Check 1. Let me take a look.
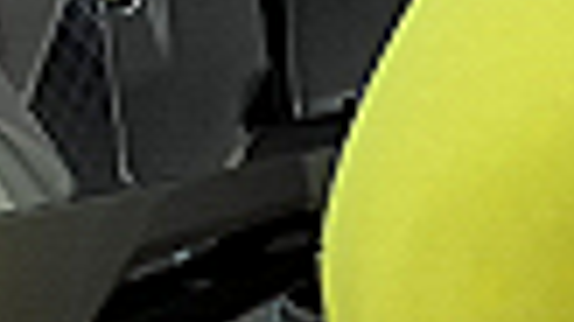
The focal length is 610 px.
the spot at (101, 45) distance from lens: 1.18 m.
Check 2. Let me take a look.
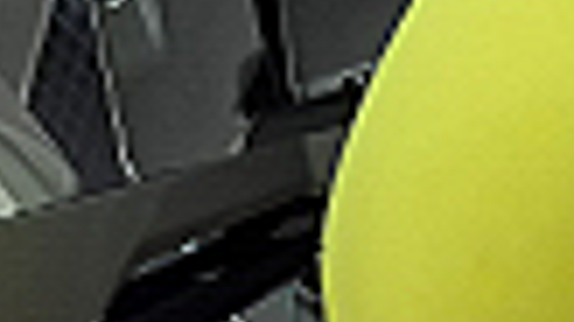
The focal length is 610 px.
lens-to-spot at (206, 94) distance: 0.62 m.
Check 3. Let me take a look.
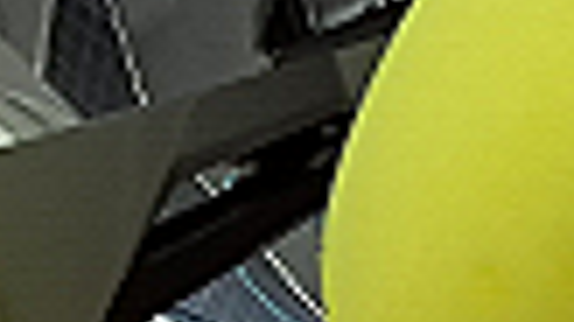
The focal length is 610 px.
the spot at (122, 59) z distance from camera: 1.16 m.
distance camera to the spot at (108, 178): 0.21 m.
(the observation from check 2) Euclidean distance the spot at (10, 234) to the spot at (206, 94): 0.42 m.
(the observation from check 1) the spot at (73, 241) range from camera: 0.24 m.
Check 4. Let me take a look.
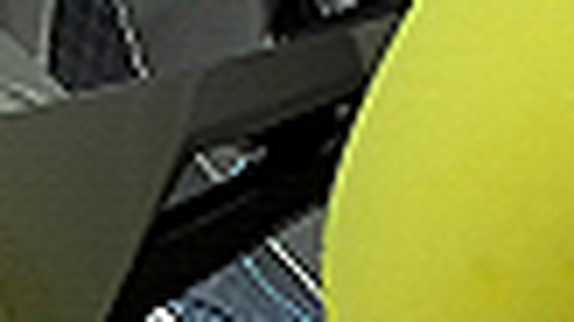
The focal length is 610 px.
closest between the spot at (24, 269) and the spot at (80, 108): The spot at (24, 269).
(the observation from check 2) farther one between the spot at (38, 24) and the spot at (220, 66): The spot at (38, 24).
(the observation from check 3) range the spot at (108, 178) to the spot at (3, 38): 1.10 m.
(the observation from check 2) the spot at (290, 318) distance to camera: 0.60 m.
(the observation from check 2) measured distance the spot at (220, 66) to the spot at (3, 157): 0.39 m.
